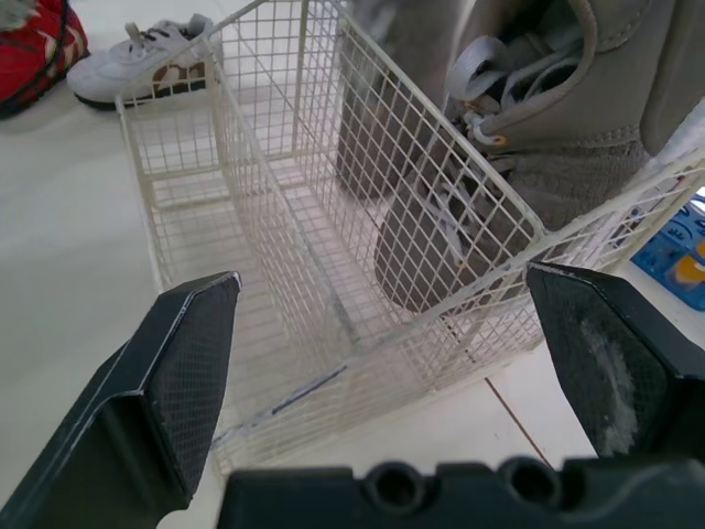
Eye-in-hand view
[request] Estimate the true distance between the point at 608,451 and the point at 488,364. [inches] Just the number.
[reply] 9.5
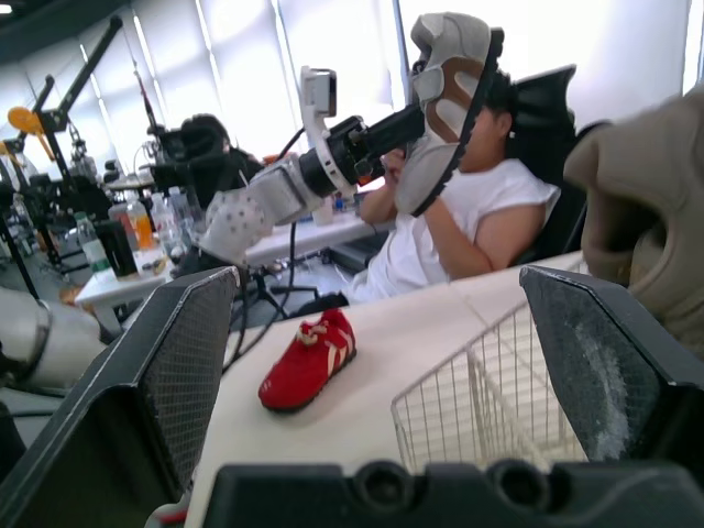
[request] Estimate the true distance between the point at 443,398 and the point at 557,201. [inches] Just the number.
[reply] 25.9
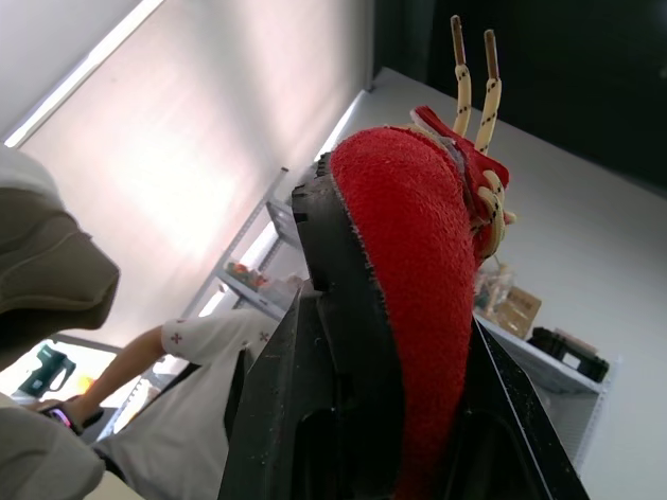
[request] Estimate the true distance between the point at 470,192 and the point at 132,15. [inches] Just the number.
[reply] 51.9
